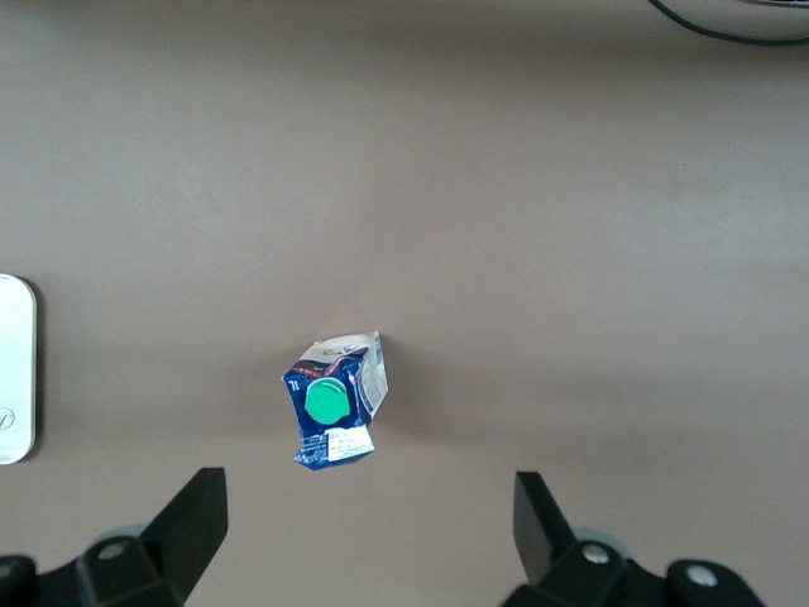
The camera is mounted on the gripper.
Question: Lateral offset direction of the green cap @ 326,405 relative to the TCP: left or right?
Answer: The green cap @ 326,405 is positioned to the gripper's left.

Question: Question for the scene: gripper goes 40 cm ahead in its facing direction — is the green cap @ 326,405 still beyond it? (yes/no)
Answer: no

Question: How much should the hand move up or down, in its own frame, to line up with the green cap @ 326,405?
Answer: The gripper's vertical error to the green cap @ 326,405, expressed in its own frame, is 3.4 cm down.

